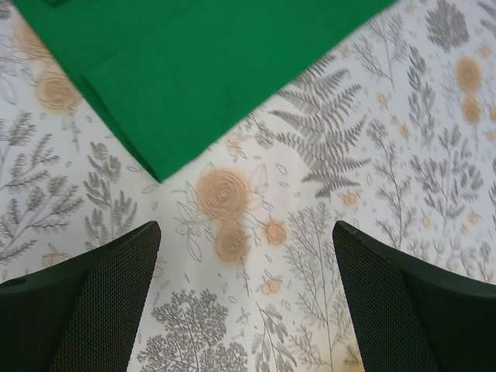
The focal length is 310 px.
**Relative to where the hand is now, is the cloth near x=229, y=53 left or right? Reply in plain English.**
Going by the photo, left.

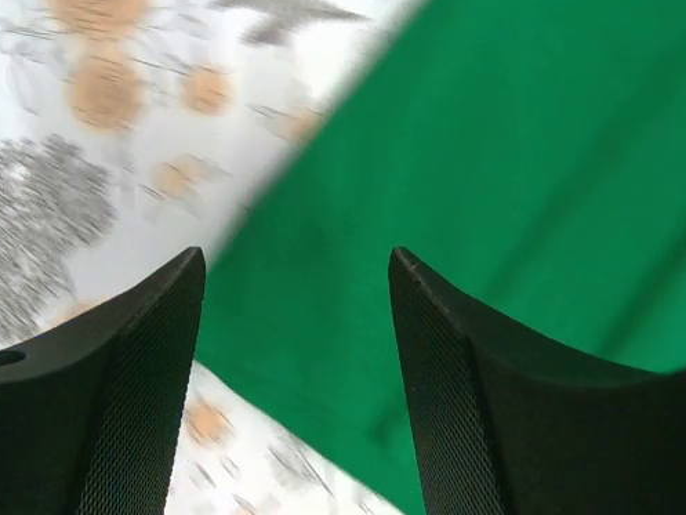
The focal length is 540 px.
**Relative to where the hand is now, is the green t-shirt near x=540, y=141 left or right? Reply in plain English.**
Going by the photo, right.

